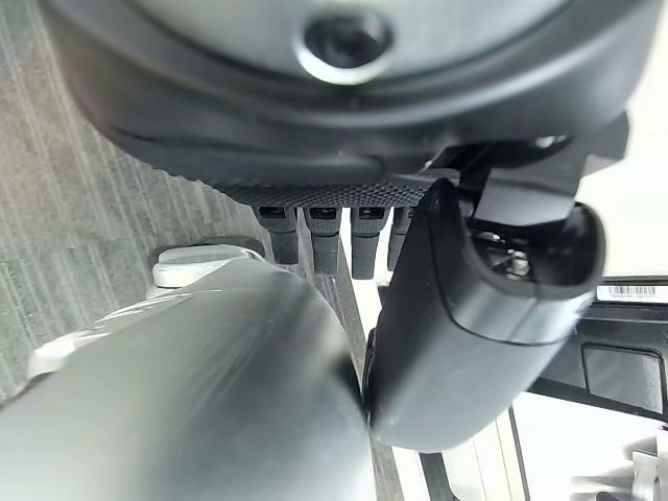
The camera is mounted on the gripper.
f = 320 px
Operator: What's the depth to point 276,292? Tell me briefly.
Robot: Somewhere near 0.107 m.
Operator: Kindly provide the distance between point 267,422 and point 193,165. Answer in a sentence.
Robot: I'd say 0.063 m.
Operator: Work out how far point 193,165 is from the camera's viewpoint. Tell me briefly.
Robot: Estimated at 0.063 m.
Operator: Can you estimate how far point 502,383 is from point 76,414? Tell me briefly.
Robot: roughly 0.103 m
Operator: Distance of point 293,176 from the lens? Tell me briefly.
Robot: Estimated at 0.068 m.
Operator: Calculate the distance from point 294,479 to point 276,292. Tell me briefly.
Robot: ~0.054 m
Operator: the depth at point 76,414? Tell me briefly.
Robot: Roughly 0.078 m from the viewpoint.
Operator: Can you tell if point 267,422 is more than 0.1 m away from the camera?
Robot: Nope.
